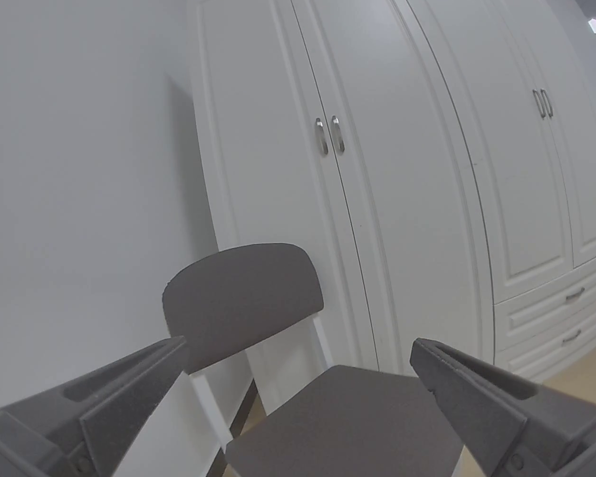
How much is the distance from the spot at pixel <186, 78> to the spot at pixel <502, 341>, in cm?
Approximately 181.3 cm
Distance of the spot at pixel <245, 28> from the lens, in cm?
Approximately 65.6 cm
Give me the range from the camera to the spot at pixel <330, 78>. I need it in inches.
Approximately 25.2 in
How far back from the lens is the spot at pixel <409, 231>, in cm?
Approximately 65.4 cm
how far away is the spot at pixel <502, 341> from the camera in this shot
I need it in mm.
Approximately 641 mm
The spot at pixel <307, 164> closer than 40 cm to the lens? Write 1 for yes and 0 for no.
0
